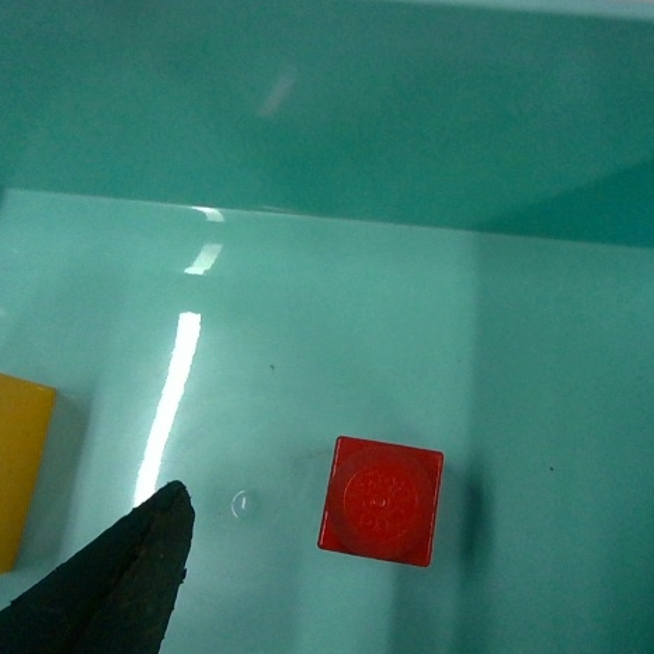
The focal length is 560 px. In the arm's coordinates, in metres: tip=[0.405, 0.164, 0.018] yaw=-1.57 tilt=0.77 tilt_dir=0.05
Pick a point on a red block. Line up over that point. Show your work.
Red block: at (381, 500)
Spot straight below the gripper: (420, 464)
Gap right in the image ≈ -0.010 m
Gap up in the image ≈ -0.008 m
Image right, in the arm's axes = (cos(yaw), sin(yaw)) = (cos(-1.57), sin(-1.57)) = (0.001, -1.000)
Image up, in the arm's axes = (-sin(yaw), cos(yaw)) = (1.000, 0.001)
Move = gap right × image right + gap up × image up = -0.010 × (0.001, -1.000) + (-0.008) × (1.000, 0.001) = (-0.008, 0.010) m
Goal = tip + move = (0.405, 0.164) + (-0.008, 0.010) = (0.397, 0.174) m
Length of the move = √((-0.008)² + 0.010²) = 0.013 m
Lined up before the move (within 0.02 m)? 0.013 < 0.02, so yes
